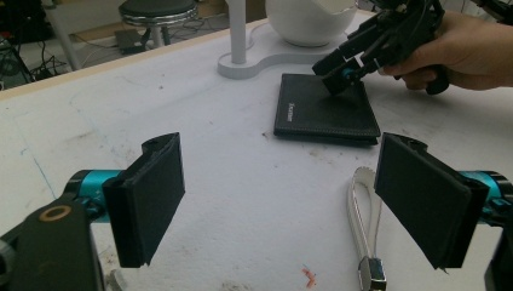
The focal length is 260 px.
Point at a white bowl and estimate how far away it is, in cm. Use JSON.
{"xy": [309, 18], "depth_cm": 35.3}
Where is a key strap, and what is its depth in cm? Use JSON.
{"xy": [364, 212], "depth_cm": 19.6}
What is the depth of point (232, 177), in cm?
22.0
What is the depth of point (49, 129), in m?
0.263
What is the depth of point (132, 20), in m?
1.021
